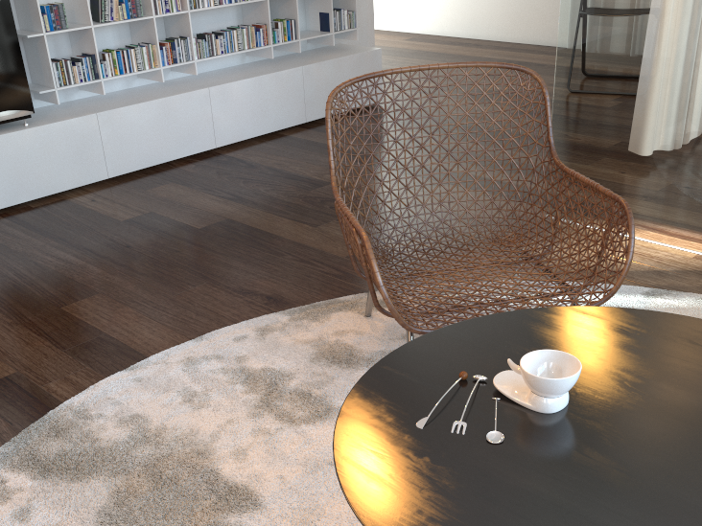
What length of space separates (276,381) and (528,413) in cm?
114

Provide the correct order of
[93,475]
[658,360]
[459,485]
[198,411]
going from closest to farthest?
[459,485] → [658,360] → [93,475] → [198,411]

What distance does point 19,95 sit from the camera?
372 centimetres

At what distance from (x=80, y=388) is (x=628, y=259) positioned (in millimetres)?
1504

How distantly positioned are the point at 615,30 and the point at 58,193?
8.21ft

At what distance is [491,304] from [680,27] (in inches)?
49.0

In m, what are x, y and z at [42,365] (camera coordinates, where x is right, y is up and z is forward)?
(-0.90, -0.30, 2.46)

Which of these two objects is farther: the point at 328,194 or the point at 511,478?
the point at 328,194

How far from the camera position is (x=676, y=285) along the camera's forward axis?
2.78 m

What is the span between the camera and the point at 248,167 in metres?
4.23

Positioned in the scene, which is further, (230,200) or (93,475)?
(230,200)

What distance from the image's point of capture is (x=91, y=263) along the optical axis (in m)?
3.17

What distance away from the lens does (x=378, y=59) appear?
5.21 metres

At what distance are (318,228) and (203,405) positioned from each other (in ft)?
4.37

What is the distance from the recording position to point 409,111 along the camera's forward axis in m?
5.14

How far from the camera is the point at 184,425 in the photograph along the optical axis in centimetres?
211

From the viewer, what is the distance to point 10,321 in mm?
2740

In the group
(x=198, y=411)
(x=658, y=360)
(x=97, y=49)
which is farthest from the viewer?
(x=97, y=49)

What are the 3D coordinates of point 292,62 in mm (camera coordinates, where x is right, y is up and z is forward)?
(-326, 1113, 4912)

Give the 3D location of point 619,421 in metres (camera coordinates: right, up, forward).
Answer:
(0.40, -0.23, 1.24)

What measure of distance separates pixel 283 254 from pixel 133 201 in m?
0.99

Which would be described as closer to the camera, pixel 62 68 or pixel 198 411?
pixel 198 411

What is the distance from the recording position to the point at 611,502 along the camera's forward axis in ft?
3.52
